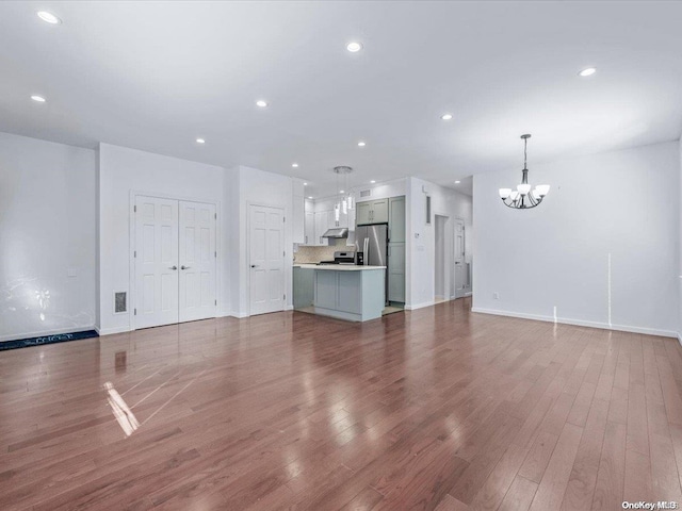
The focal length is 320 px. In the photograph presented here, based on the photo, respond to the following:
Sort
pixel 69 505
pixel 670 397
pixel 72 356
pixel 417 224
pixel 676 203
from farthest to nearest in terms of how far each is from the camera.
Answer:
pixel 417 224
pixel 676 203
pixel 72 356
pixel 670 397
pixel 69 505

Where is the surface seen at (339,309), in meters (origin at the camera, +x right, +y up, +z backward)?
(-0.03, -1.04, -6.13)

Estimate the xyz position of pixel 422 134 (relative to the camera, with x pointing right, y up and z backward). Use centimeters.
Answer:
(116, 172, -452)

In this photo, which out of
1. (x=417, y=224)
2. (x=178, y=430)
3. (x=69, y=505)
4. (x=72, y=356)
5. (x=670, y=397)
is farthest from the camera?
(x=417, y=224)

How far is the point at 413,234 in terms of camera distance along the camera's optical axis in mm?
7047

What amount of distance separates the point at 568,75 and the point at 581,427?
3.05 m

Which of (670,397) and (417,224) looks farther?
(417,224)

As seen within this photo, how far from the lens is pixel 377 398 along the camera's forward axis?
8.87ft

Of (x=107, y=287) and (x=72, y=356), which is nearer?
(x=72, y=356)

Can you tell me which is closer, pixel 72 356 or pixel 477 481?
pixel 477 481

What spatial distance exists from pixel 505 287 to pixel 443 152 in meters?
3.01

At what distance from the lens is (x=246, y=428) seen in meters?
2.26

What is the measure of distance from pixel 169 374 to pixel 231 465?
1.82 m

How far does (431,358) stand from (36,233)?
19.3 feet

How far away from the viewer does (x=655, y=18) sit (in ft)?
7.45

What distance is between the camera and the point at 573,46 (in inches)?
102

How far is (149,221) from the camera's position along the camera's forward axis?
539 centimetres

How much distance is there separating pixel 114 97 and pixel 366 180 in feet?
16.3

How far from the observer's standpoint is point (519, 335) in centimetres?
476

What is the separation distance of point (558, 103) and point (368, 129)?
2212mm

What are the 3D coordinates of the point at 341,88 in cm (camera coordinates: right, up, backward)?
(1, 171, -326)

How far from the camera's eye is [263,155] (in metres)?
5.55

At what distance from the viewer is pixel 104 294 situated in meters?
4.91
